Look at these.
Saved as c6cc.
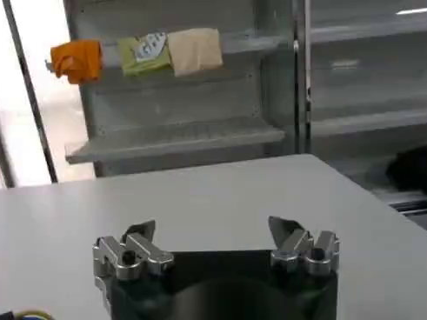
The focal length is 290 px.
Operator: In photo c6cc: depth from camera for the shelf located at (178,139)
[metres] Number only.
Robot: 1.24
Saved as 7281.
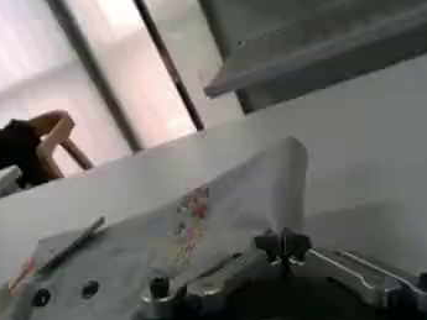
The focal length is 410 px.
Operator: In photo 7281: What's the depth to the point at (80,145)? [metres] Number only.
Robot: 2.21
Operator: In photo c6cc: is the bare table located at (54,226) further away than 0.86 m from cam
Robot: No
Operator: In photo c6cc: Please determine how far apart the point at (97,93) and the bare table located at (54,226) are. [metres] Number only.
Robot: 1.17
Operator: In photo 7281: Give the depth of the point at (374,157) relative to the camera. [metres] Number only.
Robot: 0.35
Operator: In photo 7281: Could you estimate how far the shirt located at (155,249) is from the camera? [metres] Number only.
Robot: 0.35
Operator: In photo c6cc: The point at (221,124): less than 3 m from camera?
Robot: Yes
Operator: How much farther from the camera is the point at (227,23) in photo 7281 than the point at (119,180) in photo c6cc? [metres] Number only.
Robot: 0.82
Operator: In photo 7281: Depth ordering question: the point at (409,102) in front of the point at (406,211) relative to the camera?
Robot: No
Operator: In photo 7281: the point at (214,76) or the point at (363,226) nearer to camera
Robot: point at (363,226)
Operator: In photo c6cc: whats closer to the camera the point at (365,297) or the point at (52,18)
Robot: point at (365,297)
